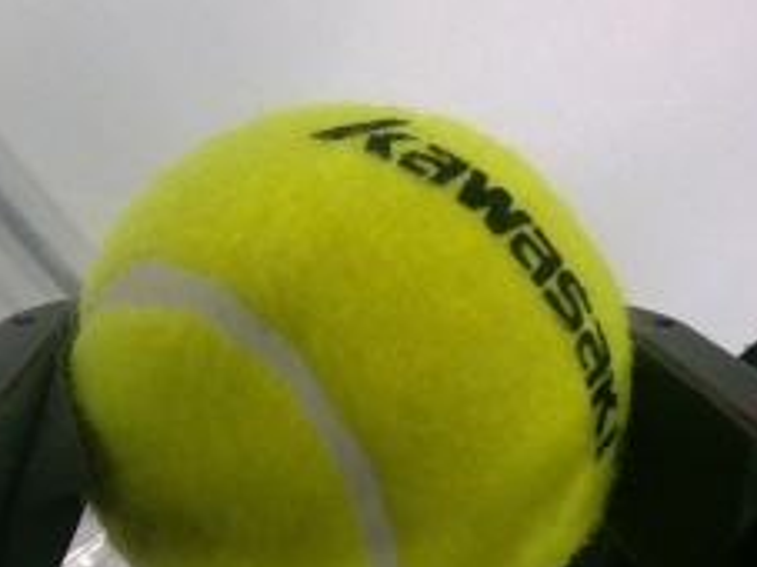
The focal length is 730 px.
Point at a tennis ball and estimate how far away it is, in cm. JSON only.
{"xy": [355, 351], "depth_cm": 7.8}
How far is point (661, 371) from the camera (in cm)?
9.1
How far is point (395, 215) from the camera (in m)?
0.079
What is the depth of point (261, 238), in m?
0.080
